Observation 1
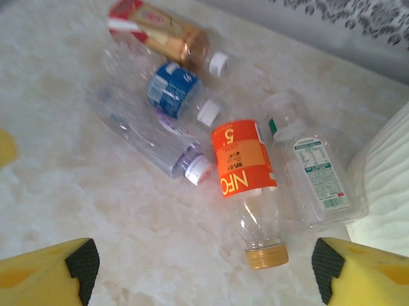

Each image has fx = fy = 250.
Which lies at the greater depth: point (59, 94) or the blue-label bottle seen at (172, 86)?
Point (59, 94)

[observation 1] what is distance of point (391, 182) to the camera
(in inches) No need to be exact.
Roughly 8in

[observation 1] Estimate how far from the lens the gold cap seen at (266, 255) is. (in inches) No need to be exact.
Roughly 9in

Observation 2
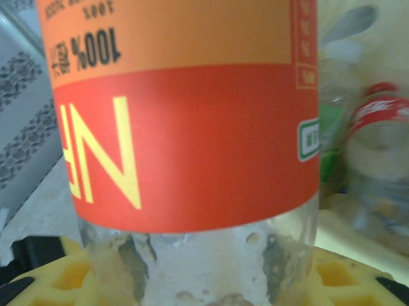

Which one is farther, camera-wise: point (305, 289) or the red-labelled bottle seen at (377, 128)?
The red-labelled bottle seen at (377, 128)

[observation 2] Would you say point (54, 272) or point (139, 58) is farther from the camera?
Point (54, 272)

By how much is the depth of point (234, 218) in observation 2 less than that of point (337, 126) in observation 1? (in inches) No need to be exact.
11in

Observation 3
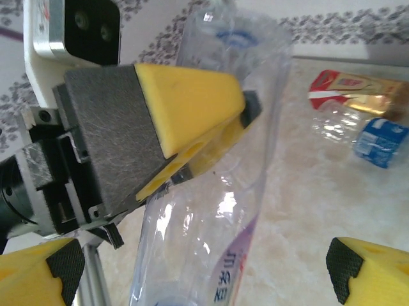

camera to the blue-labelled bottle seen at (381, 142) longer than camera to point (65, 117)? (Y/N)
Y

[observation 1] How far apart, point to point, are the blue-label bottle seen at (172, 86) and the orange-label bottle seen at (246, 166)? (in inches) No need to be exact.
Roughly 5in

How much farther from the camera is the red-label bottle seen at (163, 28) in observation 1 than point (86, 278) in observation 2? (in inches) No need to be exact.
10in

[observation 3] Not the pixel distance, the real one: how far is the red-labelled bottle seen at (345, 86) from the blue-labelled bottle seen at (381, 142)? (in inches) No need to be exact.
Roughly 5in

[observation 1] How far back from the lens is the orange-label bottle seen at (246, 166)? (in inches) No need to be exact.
Roughly 10in

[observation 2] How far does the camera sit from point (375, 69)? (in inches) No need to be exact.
Roughly 11in

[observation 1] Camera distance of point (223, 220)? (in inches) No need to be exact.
Roughly 11in

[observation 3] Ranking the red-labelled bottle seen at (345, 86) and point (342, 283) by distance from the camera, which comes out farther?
The red-labelled bottle seen at (345, 86)

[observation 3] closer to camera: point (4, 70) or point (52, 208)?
Point (52, 208)

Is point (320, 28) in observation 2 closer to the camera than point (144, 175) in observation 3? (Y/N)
N

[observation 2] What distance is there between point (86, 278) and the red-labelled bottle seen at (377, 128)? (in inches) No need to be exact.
Roughly 9in

